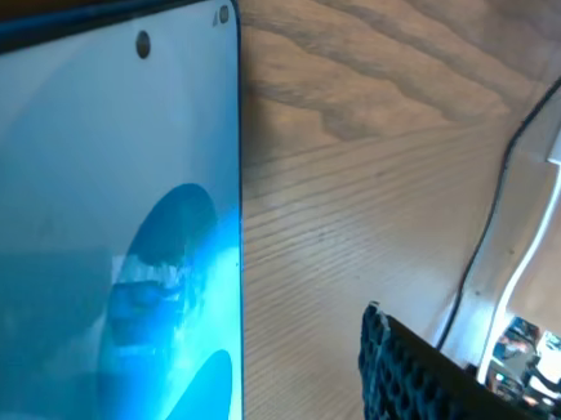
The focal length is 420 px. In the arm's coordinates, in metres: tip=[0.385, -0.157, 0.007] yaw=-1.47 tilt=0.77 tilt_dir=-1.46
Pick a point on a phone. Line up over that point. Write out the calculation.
Phone: at (34, 250)
Where the gripper would land: (211, 318)
Error right in the image ≈ -0.035 m
Error up in the image ≈ 0.037 m
Image right, in the arm's axes = (cos(yaw), sin(yaw)) = (cos(-1.47), sin(-1.47)) = (0.101, -0.995)
Image up, in the arm's axes = (-sin(yaw), cos(yaw)) = (0.995, 0.101)
Move = error right × image right + error up × image up = -0.035 × (0.101, -0.995) + 0.037 × (0.995, 0.101) = (0.033, 0.039) m
Goal = tip + move = (0.385, -0.157) + (0.033, 0.039) = (0.418, -0.118) m
Length of the move = √(0.033² + 0.039²) = 0.051 m
Lined up before the move (within 0.02 m)? 0.051 ≥ 0.02, so no
